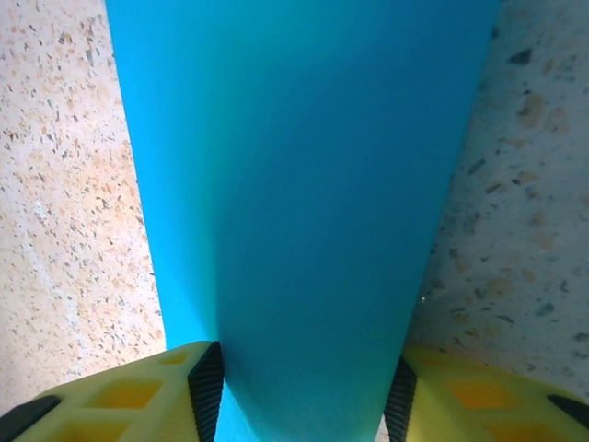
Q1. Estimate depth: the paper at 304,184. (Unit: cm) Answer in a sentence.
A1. The paper at 304,184 appears at a camera distance of 7.4 cm.

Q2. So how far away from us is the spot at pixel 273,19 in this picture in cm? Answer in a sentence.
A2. From the viewpoint of this photo, the spot at pixel 273,19 is 6.6 cm away.

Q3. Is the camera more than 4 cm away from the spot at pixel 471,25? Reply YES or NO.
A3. YES

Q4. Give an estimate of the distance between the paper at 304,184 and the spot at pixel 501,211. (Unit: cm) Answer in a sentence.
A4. Measured point to point, the paper at 304,184 and the spot at pixel 501,211 are 3.8 cm apart.

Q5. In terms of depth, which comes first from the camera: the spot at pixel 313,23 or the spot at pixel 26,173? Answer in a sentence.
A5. Of the spot at pixel 313,23 and the spot at pixel 26,173, the lower depth value goes to the spot at pixel 313,23.

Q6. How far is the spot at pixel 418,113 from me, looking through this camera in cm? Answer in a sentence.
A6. From the lens, the spot at pixel 418,113 is about 6.2 cm away.

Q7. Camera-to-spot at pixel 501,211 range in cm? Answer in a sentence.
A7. The distance from the camera to the spot at pixel 501,211 is 6.7 cm.

